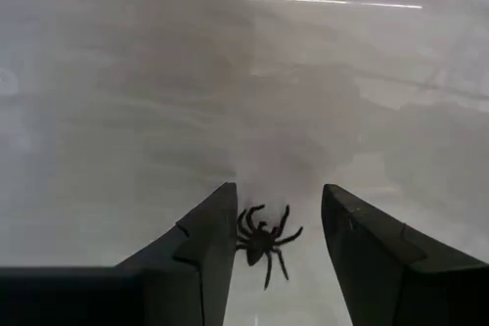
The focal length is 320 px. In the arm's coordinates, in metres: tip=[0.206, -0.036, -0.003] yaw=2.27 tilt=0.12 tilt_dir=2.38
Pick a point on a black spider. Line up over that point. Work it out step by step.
Black spider: at (264, 237)
Where the gripper would land: (283, 196)
Offset right in the picture ≈ -0.006 m
Offset up in the picture ≈ -0.015 m
Picture right, in the arm's axes = (cos(yaw), sin(yaw)) = (cos(2.27), sin(2.27)) = (-0.644, 0.765)
Picture up, in the arm's axes = (-sin(yaw), cos(yaw)) = (-0.765, -0.644)
Move = offset right × picture right + offset up × picture up = -0.006 × (-0.644, 0.765) + (-0.015) × (-0.765, -0.644) = (0.015, 0.005) m
Goal = tip + move = (0.206, -0.036) + (0.015, 0.005) = (0.221, -0.031) m
Length of the move = √(0.015² + 0.005²) = 0.016 m
Lined up before moving (within 0.02 m)? 0.016 < 0.02, so yes
